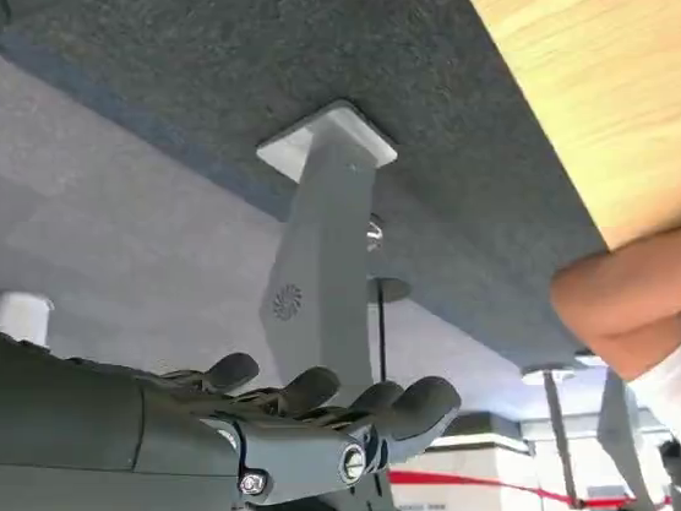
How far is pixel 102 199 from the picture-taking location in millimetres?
1767

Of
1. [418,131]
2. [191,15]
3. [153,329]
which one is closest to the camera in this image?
[191,15]

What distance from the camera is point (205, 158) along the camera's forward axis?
1.584 m

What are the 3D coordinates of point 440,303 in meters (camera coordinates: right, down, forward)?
(0.494, 0.241, 2.698)

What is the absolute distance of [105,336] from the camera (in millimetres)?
3070

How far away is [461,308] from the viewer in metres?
2.748

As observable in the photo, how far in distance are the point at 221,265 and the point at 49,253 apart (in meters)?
0.714

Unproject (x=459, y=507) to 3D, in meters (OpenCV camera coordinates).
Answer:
(1.085, 2.310, 4.855)

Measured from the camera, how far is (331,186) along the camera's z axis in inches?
53.54

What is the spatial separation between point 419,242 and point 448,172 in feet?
1.503

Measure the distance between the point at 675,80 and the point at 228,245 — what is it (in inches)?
73.89

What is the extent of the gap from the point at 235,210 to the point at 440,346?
6.317 feet

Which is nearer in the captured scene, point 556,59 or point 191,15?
point 556,59

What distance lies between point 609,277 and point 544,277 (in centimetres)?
199.1

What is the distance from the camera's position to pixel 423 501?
16.543 ft

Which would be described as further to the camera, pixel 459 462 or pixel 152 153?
pixel 459 462

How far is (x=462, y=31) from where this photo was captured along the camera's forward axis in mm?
1219

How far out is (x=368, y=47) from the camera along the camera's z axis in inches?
48.80

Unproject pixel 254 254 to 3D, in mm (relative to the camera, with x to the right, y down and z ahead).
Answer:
(-362, -5, 2190)

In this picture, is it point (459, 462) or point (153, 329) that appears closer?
point (153, 329)

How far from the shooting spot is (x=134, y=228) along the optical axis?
195.9 centimetres

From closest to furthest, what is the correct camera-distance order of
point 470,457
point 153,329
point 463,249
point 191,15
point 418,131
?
point 191,15 < point 418,131 < point 463,249 < point 153,329 < point 470,457

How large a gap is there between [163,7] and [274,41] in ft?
0.820
